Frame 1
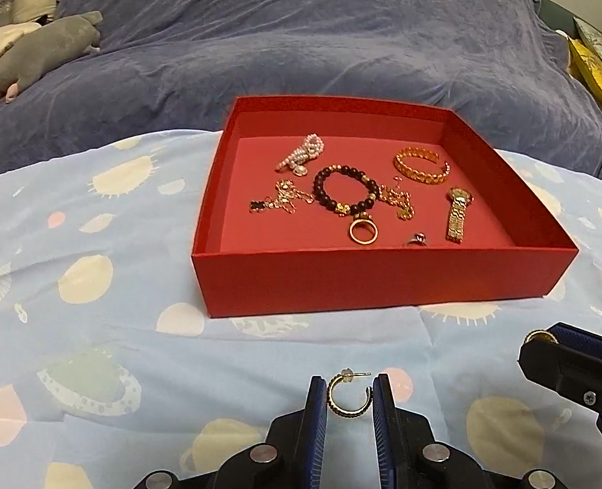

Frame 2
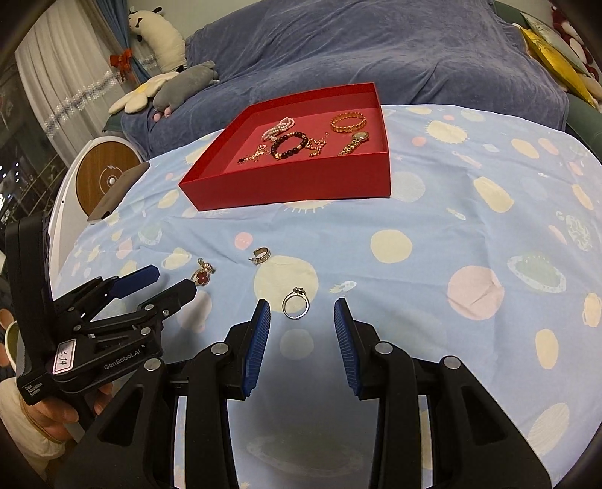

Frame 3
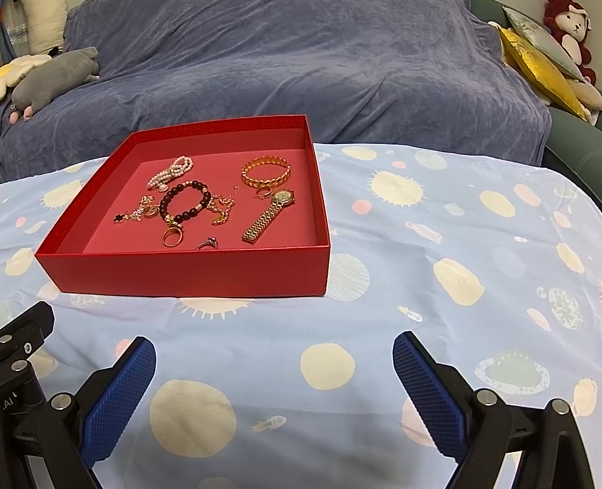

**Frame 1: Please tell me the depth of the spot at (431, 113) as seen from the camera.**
355 mm

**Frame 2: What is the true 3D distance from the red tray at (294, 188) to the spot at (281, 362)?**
157 mm

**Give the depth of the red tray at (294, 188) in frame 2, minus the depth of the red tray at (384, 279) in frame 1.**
41 mm

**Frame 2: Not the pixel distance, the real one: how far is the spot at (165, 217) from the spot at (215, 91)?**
926 mm

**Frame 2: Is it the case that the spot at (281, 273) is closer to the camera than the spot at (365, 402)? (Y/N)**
N

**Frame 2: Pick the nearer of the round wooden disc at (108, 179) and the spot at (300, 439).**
the spot at (300, 439)

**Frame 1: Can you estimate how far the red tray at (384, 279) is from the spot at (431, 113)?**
264 mm

